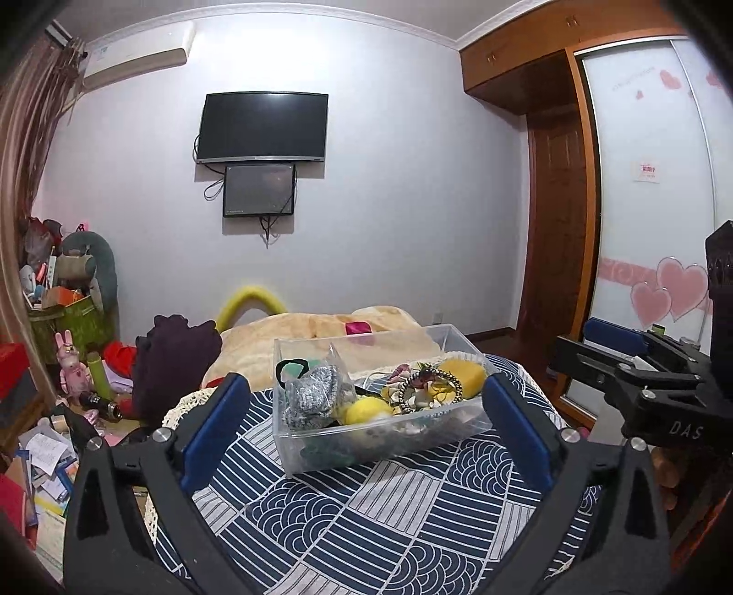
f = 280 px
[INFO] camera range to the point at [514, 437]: 0.08 m
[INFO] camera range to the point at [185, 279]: 1.39 m
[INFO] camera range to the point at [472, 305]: 2.15 m
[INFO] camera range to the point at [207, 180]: 1.30 m
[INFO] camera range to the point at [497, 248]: 2.10 m
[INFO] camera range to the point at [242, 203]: 1.34 m
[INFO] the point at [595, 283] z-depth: 1.06 m
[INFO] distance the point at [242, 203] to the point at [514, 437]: 1.55 m
